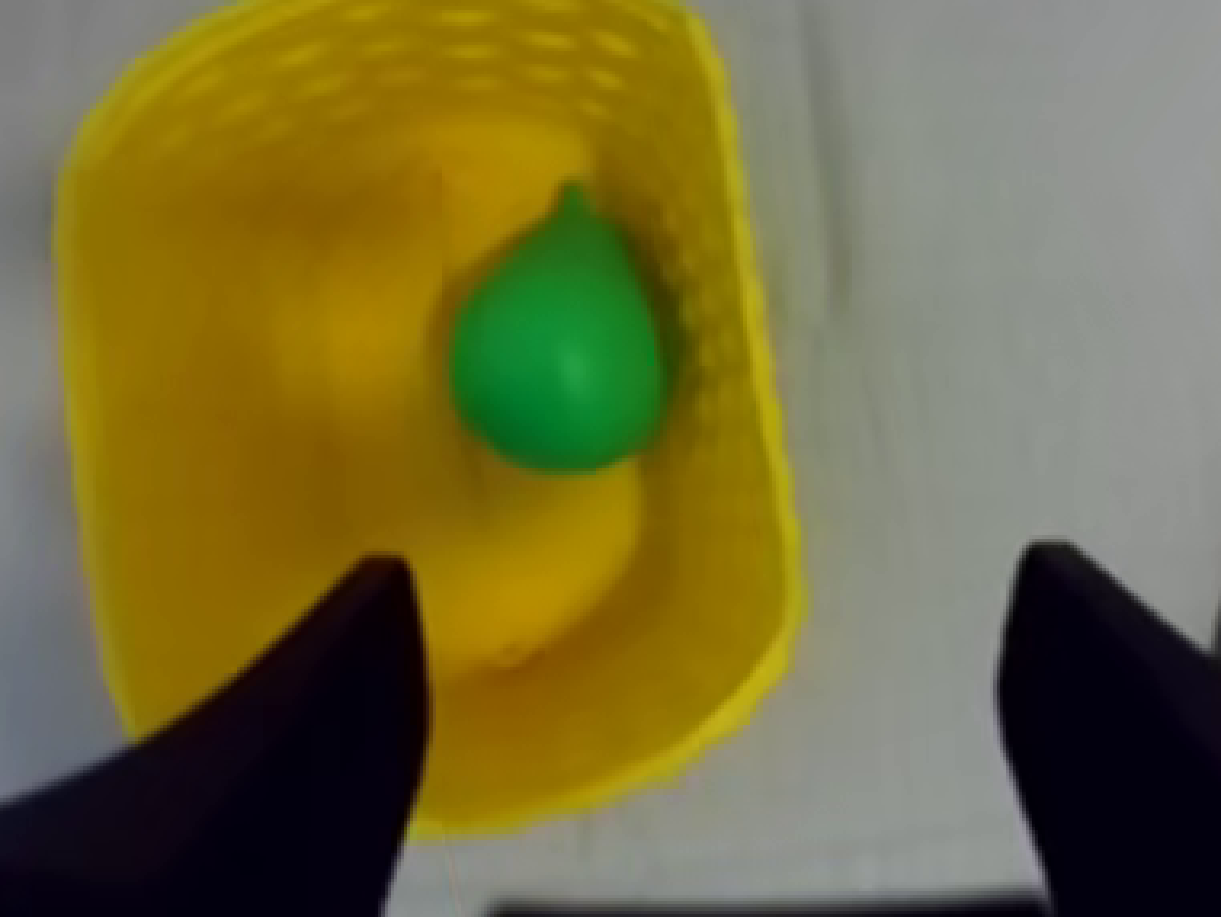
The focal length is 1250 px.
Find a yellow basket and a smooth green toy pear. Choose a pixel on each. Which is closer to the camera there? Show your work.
Yellow basket: pixel (344, 136), depth ≈ 40.5 cm
Smooth green toy pear: pixel (559, 370), depth ≈ 36.3 cm
Comparison: 36.3 < 40.5
Closer: smooth green toy pear
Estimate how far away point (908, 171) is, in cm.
43.5
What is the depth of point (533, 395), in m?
0.363
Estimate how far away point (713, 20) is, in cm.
44.6
